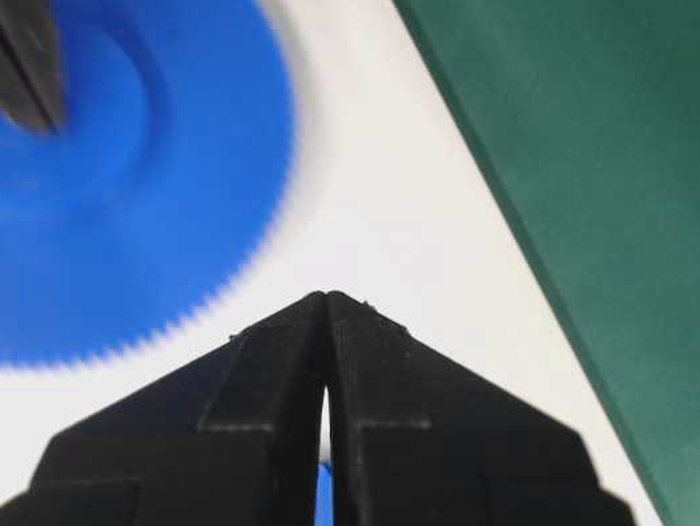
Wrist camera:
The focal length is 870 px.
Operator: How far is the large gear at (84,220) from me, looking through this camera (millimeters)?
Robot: The camera is 272mm from the large gear at (84,220).
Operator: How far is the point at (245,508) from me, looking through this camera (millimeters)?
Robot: The camera is 70mm from the point at (245,508).
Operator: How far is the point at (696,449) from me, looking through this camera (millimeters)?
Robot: The camera is 300mm from the point at (696,449).
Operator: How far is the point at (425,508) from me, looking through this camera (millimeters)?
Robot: The camera is 71mm from the point at (425,508).
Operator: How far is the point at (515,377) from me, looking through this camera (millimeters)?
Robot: The camera is 300mm from the point at (515,377).
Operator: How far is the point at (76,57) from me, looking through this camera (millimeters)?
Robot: The camera is 276mm from the point at (76,57).
